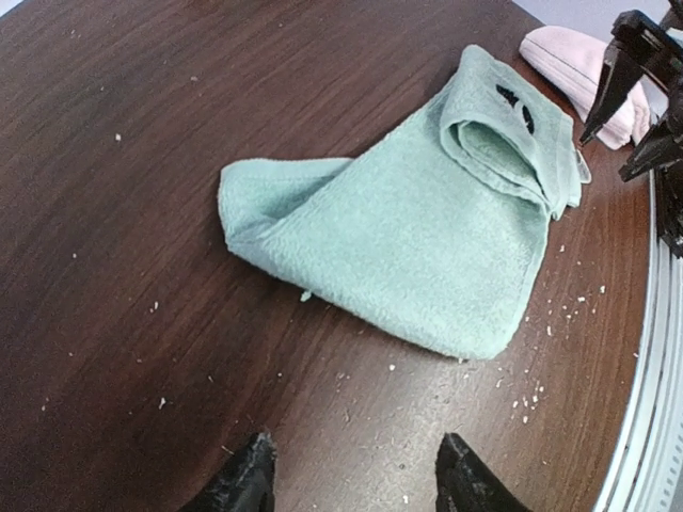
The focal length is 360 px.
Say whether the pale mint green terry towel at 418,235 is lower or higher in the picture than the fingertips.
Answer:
Higher.
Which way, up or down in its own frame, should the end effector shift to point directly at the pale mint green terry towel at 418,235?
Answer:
Up.
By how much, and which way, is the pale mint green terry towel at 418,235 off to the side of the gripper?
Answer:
Right: 0.034 meters.
